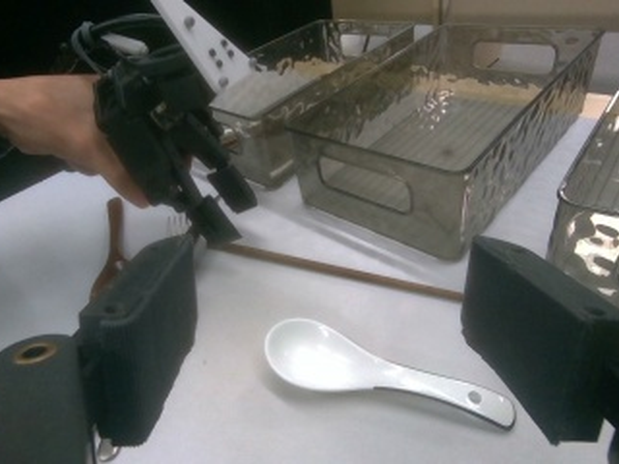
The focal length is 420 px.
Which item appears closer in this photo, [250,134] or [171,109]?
[171,109]

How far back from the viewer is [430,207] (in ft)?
0.919

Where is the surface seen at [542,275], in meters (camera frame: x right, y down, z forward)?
(0.046, 0.009, 0.084)

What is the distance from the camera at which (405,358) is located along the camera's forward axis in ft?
0.821

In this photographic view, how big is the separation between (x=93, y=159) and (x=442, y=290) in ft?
0.836

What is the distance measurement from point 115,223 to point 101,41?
0.188 meters

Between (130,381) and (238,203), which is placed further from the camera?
(238,203)

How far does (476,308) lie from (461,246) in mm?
200

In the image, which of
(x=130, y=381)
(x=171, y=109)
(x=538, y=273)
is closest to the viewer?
(x=130, y=381)

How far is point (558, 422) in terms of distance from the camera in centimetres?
7.8

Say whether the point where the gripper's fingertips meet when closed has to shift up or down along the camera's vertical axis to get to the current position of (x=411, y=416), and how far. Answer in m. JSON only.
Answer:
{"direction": "down", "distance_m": 0.089}

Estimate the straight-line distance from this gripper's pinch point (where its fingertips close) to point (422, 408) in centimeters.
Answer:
15.3

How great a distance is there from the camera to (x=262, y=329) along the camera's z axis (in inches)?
11.15

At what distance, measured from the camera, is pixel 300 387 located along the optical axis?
24.6 cm

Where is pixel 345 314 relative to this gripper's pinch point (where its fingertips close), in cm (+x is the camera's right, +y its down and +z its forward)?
(2.0, 4.6, 16.9)

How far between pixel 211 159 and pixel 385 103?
7.90 inches

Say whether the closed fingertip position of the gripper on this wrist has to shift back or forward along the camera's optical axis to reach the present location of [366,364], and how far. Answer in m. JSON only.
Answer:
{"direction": "forward", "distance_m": 0.127}

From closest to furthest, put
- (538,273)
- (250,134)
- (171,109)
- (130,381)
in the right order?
(130,381) < (538,273) < (171,109) < (250,134)

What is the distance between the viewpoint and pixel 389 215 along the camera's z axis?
12.22 inches

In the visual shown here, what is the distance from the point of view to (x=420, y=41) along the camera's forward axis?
0.434 m

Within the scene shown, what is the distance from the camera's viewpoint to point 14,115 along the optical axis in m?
0.278

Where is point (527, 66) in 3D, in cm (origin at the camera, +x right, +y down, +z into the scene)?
(22.0, -16.8, 43.4)

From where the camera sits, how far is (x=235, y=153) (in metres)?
0.410

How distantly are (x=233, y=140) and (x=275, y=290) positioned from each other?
0.166m

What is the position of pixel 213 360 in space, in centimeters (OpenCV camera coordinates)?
(-6.3, 8.4, 27.0)

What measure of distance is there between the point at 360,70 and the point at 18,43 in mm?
974
